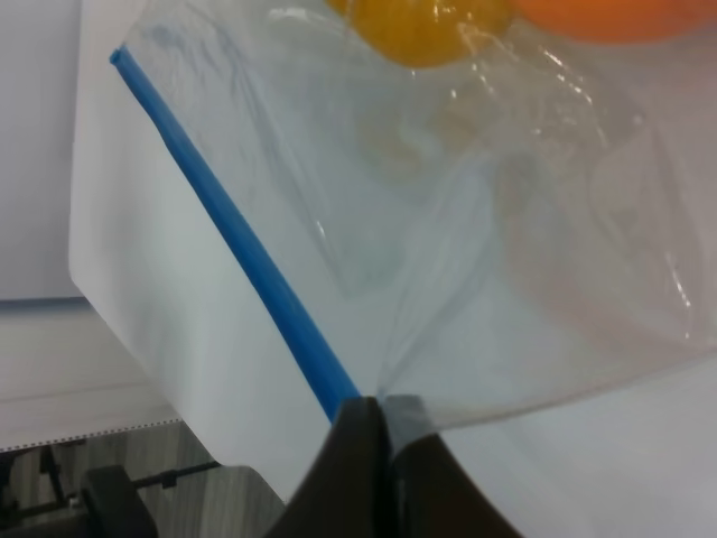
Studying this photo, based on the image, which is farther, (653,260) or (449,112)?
(449,112)

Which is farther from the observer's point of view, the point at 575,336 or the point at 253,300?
the point at 253,300

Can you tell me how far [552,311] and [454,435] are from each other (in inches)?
2.77

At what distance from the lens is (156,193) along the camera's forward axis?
490 mm

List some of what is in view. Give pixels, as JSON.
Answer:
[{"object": "strip", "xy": [235, 252]}]

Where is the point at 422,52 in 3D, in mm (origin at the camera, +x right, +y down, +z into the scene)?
(27, -91, 278)

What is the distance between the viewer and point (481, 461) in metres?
0.26

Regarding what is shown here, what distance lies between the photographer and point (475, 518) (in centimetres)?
8.0

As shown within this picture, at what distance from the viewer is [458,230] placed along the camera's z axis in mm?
268

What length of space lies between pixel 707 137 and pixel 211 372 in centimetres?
32.2

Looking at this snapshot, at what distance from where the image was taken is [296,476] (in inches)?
14.16

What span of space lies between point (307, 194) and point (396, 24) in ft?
0.31

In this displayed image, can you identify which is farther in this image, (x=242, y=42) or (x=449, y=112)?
(x=242, y=42)

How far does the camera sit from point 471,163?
262 mm

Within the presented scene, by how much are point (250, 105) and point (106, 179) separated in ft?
0.77

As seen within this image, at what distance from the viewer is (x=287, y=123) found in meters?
0.36

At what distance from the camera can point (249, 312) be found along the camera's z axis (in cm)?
39.3

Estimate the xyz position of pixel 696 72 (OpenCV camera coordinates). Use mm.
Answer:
(98, -58, 196)
